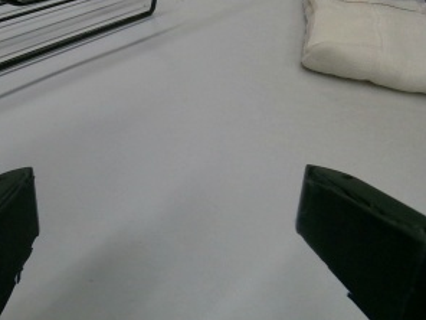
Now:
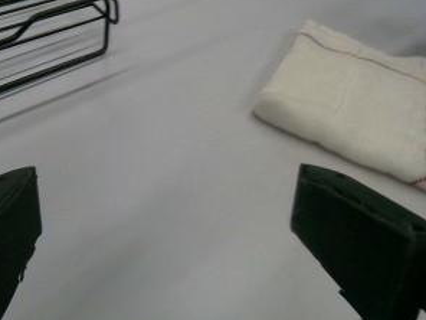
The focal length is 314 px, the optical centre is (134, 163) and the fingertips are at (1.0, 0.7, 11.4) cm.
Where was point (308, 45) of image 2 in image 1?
[327, 0]
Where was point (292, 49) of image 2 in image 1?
[317, 6]
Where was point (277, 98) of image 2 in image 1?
[328, 46]
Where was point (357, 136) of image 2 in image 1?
[407, 65]
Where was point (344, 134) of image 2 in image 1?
[396, 66]
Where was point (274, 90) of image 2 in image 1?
[320, 40]
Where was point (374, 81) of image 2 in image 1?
[397, 19]
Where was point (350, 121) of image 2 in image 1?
[397, 54]
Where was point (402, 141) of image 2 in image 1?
out of view
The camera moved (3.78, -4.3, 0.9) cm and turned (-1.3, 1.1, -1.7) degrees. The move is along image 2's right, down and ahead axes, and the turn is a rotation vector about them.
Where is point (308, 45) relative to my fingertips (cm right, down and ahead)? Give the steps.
Same point in image 1: (327, 0)
Lens distortion: small
Corrected for the turn = (327, 0) rotated by (1.3, -1.1, 1.7) degrees = (326, -1)
Shift in y = -1 - 45 = -46 px
Pixels from centre = -1 - 163 = -164 px
Depth = (focal length * move down - pixels from centre * move ahead) / shift = (314 * (-4.3) - (-164) * 0.9) / (-46) = (-1350.2 - (-147.6)) / (-46) = -1202.6 / (-46) = 26.1 cm
Right of the camera ~ 14.7 cm
Down from the camera ~ -9.9 cm
Offset = (right, down, depth) - fingertips = (14.7, -9.9, 26.1) - (1.0, 0.7, 11.4) = (13.7, -10.6, 14.7) cm
Would the fingertips close on that exact spot? no
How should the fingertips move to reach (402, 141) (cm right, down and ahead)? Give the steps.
Same point in image 1: out of view, so can't triangulate
Estimated depth ~ 20.2 cm
Right of the camera ~ 17.5 cm
Down from the camera ~ -1.4 cm
Offset = (right, down, depth) - fingertips = (17.5, -1.4, 20.2) - (1.0, 0.7, 11.4) = (16.5, -2.1, 8.8) cm
Would the fingertips close on that exact spot? no
